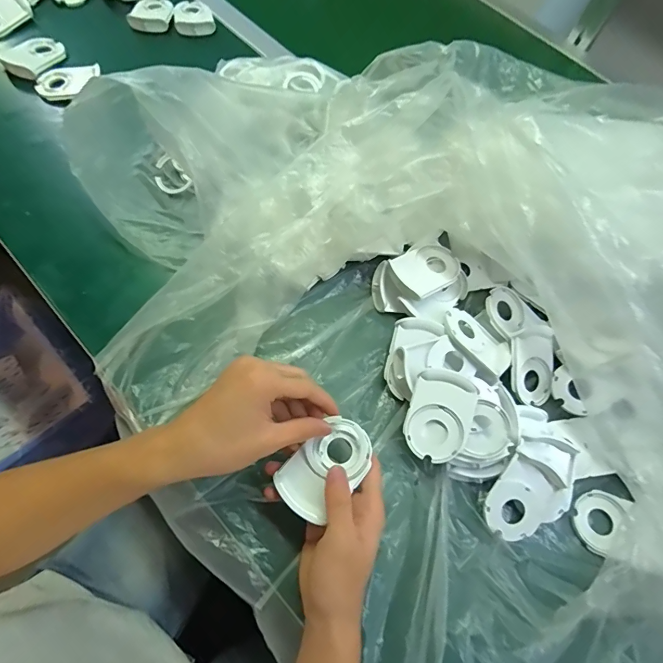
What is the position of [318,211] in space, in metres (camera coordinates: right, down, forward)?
(-0.012, -0.116, 0.396)

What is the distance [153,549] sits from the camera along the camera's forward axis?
50.3 cm

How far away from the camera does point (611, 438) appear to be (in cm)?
40.8

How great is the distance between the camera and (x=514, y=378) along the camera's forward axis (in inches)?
16.72

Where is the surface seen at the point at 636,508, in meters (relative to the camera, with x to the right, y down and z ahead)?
(0.276, 0.160, 0.369)

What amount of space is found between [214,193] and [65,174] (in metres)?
0.201

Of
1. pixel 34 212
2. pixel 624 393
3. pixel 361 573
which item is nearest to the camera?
pixel 361 573

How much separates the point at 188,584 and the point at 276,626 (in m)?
0.225

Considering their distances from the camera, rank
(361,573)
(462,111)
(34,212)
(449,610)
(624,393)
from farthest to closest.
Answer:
1. (34,212)
2. (624,393)
3. (462,111)
4. (449,610)
5. (361,573)

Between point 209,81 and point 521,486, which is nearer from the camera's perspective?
point 521,486

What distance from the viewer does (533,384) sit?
17.34 inches

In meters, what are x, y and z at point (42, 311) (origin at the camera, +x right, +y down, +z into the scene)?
(-0.715, -0.048, 1.013)

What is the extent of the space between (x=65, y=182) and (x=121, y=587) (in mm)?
487

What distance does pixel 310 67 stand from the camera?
55.0 centimetres

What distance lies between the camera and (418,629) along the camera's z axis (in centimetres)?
33.1

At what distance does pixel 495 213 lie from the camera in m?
0.402

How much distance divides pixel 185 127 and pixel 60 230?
18.8 centimetres

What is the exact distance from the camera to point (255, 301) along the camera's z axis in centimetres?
42.4

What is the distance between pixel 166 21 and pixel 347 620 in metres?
0.810

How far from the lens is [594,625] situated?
1.137ft

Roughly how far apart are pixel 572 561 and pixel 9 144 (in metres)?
0.773

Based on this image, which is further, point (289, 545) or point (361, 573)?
point (289, 545)

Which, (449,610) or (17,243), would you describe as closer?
(449,610)
